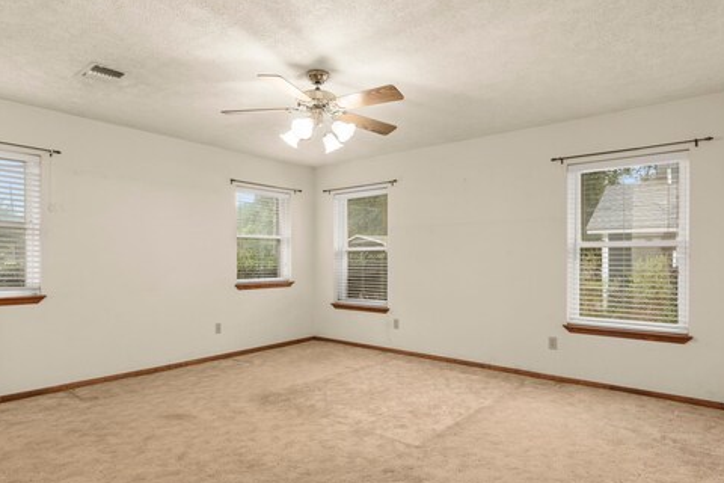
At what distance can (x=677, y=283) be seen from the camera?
4193 mm

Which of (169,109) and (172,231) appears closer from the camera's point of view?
(169,109)

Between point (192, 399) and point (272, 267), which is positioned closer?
point (192, 399)

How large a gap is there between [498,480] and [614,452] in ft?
3.06

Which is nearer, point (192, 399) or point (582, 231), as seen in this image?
point (192, 399)

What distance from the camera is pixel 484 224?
206 inches

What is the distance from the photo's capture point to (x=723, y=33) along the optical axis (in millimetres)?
2992

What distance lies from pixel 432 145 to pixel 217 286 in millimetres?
3003

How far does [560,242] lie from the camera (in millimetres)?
4738

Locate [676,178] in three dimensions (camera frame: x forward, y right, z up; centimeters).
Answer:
(424, 267, 53)

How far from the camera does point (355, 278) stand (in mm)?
6491

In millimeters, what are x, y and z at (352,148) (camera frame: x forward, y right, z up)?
(5748, -133, 1108)

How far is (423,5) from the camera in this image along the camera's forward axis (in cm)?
253

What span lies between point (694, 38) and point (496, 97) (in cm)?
133

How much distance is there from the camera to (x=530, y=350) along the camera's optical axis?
4870mm

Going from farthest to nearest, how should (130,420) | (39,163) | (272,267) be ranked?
(272,267)
(39,163)
(130,420)

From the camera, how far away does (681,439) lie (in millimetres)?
3226

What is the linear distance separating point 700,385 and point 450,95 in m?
3.12

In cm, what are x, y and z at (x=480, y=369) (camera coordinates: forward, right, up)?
(510, 125, -137)

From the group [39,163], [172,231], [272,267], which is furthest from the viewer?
[272,267]

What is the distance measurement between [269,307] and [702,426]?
4494 mm

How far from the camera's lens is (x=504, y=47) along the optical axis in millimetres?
3074

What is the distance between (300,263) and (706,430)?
15.2 ft
